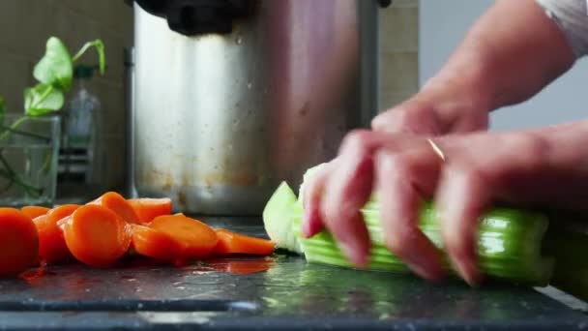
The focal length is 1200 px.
**is the camera less than 1000 mm away from the cut celery end seen at (281, 219)
Yes or no?**
yes

**Are the camera and the celery stalk seen at (493, 241) separated by more than 1000 mm? Yes or no?**
no

**Let me know whether the spot at (558, 14) is farther from the camera than 500 mm. Yes or no?**
yes

**How far would I have to move to get from the spot at (504, 77) to the cut celery end seen at (281, 219) in a straight line?**
about 234 mm

**I'd like to know how much farther the spot at (504, 77) is than the spot at (388, 270) from where the camera is.**
about 235 mm

**Can you tell how far the spot at (506, 81) is from the camera?**
about 897 mm

**How far apart are the celery stalk seen at (493, 241) and the spot at (558, 14) in real space, point to point?**
about 363 mm

